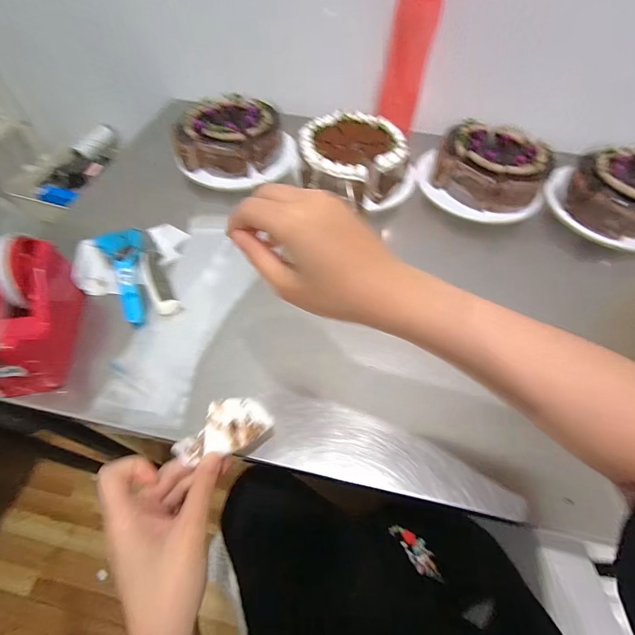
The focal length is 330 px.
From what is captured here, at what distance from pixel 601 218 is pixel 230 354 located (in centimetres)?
58.1

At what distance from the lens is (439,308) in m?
0.21

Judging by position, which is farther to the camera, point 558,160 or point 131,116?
point 131,116

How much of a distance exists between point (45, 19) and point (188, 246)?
836mm

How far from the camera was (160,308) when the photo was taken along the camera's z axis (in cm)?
40.7

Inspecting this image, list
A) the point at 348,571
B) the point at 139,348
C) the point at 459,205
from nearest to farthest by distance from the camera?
1. the point at 139,348
2. the point at 348,571
3. the point at 459,205

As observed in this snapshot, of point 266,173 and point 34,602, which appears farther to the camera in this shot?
point 34,602

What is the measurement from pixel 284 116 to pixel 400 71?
0.679 ft

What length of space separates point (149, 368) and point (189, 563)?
0.701 ft

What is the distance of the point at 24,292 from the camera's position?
349 millimetres

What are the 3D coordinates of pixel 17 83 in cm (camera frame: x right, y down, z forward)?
(-73.3, -57.1, 81.1)

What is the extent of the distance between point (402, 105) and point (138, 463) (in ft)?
2.15

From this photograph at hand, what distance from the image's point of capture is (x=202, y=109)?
57.5 cm

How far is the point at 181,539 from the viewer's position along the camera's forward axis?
225 mm

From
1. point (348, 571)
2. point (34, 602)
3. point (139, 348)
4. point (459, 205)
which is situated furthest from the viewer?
point (34, 602)

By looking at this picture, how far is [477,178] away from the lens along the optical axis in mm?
512

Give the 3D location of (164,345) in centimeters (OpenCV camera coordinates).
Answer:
(-18.2, 3.3, 39.4)

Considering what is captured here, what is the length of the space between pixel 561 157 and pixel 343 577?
2.449ft

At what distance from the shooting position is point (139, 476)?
25.0cm

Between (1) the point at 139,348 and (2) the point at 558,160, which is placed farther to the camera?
(2) the point at 558,160

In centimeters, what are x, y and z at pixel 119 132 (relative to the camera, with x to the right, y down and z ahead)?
(-60.7, -56.7, 102.0)

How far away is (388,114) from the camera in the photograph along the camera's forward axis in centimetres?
60.8

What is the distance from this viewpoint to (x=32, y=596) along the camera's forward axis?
33.46 inches
